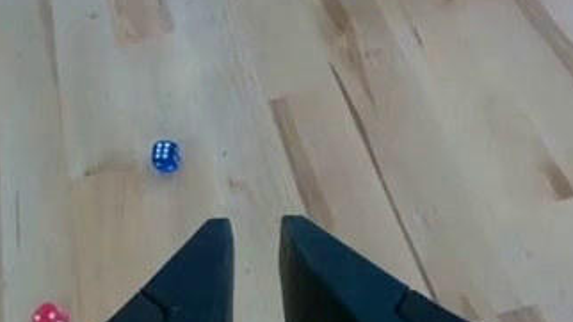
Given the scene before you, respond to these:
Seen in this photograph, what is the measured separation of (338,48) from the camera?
1.217ft

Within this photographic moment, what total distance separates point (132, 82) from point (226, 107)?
0.229 ft

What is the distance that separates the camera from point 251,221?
0.321 meters

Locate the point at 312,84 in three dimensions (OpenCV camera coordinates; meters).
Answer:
(0.014, -0.047, 0.360)

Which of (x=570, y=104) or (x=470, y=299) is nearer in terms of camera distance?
(x=470, y=299)

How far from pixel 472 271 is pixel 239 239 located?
0.386ft

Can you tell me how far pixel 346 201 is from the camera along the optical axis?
321 millimetres

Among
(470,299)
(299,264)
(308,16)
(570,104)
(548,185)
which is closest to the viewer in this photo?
(299,264)

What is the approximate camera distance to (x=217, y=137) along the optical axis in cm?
34.8

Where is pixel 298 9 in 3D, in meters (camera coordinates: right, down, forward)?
(0.007, -0.101, 0.390)

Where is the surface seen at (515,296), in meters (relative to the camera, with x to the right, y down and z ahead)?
(0.106, 0.064, 0.290)

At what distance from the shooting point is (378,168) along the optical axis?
1.078ft

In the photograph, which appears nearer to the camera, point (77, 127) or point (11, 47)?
point (77, 127)

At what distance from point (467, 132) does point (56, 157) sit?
0.245 meters

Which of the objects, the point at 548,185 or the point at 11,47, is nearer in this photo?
the point at 548,185

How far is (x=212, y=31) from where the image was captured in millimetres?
390

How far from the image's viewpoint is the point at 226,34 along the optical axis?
38.6cm

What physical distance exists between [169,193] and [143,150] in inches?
1.41

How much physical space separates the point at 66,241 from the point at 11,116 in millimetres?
107

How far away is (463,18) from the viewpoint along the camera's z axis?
0.372 meters

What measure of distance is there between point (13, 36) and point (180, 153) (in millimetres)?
177

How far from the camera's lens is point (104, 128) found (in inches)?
14.16

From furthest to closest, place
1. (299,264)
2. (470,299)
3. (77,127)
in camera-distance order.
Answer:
(77,127) > (470,299) > (299,264)
